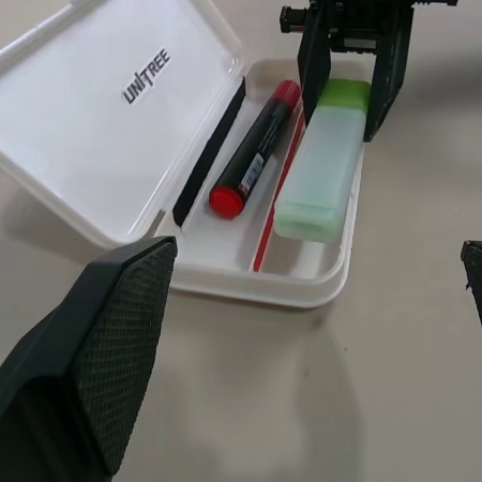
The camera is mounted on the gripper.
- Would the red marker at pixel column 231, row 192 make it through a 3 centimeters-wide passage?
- Yes.
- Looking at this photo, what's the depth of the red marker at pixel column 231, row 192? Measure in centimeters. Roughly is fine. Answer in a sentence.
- Looking through the camera, the red marker at pixel column 231, row 192 is about 22 centimeters away.
